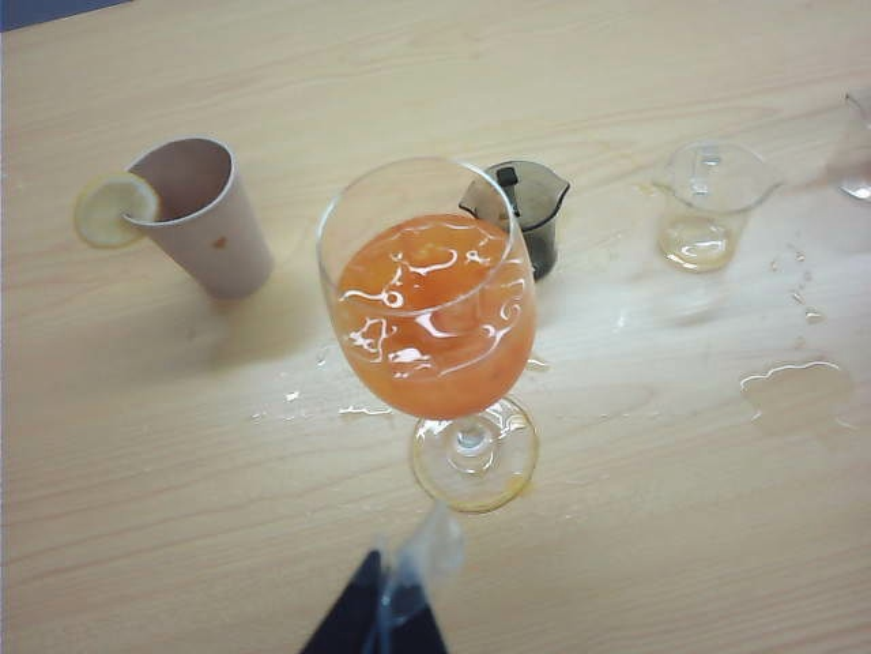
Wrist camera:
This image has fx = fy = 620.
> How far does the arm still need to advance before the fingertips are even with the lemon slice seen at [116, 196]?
The lemon slice seen at [116, 196] is 28.9 cm ahead.
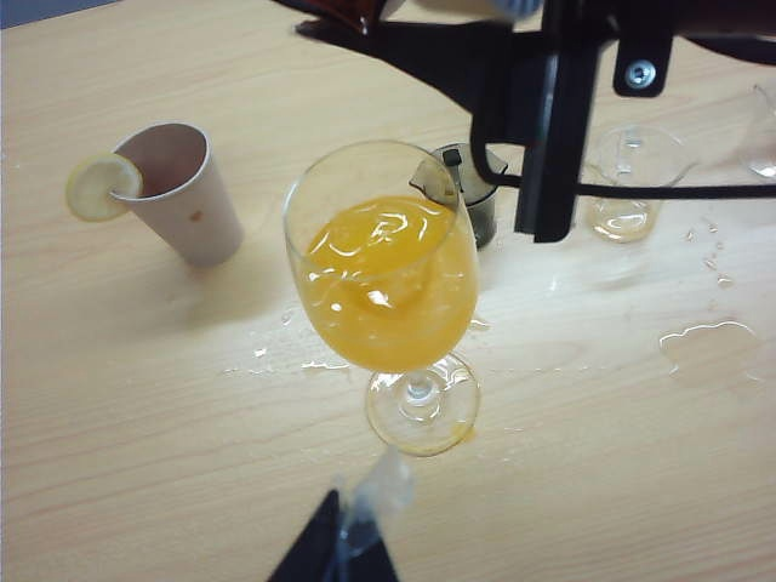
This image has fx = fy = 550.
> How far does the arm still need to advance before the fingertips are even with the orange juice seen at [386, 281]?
The orange juice seen at [386, 281] is 10.9 cm ahead.
